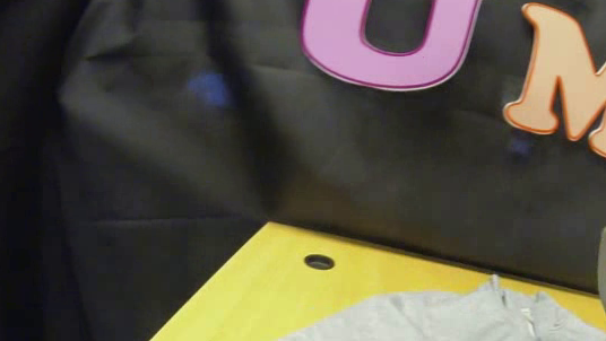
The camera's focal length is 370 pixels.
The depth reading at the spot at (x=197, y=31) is 0.593 m.
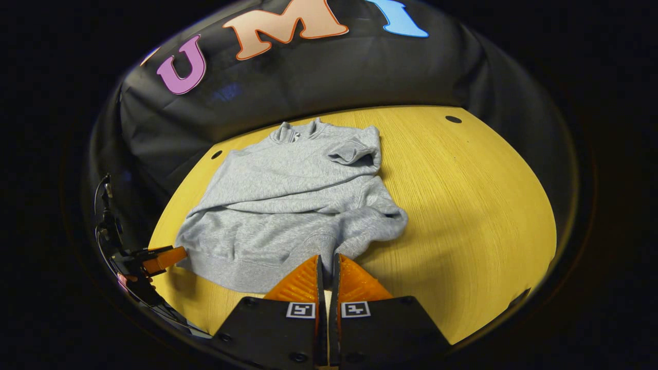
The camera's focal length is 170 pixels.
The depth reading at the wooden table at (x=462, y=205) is 0.185 m.
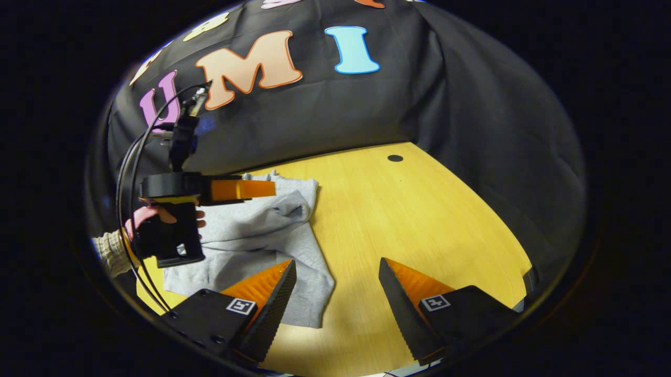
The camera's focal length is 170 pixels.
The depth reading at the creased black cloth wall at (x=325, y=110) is 0.523 m.
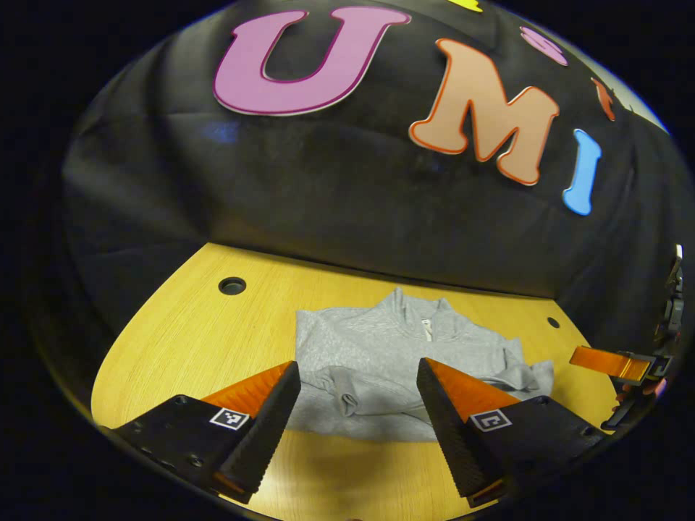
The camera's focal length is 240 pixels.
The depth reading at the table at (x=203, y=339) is 0.264 m.
